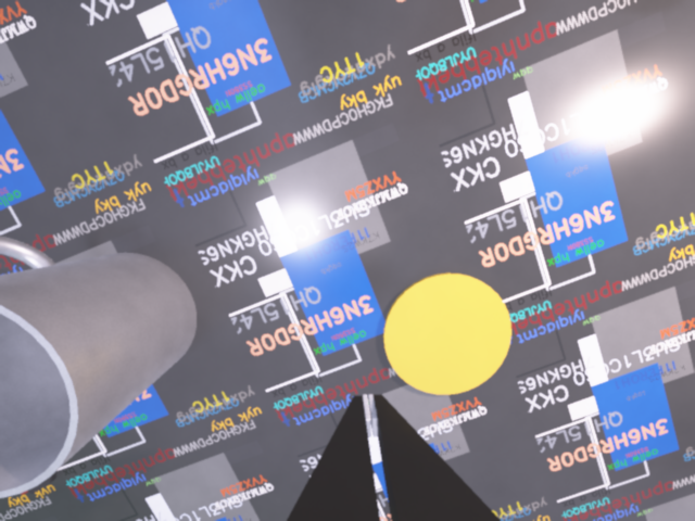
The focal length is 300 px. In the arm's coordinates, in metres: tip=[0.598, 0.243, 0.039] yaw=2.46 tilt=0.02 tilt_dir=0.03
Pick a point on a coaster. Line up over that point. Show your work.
Coaster: at (446, 333)
Spot straight below the gripper: (359, 335)
Gap right in the picture ≈ 0.063 m
Gap up in the picture ≈ 0.000 m
Picture right, in the arm's axes = (cos(yaw), sin(yaw)) = (cos(2.46), sin(2.46)) = (-0.777, 0.630)
Picture up, in the arm's axes = (-sin(yaw), cos(yaw)) = (-0.630, -0.777)
Move = gap right · picture right + gap up · picture up = 0.063 · (-0.777, 0.630) + 0.000 · (-0.630, -0.777) = (-0.049, 0.040) m
New position = tip + move = (0.598, 0.243) + (-0.049, 0.040) = (0.549, 0.283) m
Distance to move = √((-0.049)² + 0.040²) = 0.063 m
Lined up already (within 0.02 m)? 0.063 ≥ 0.02, so no
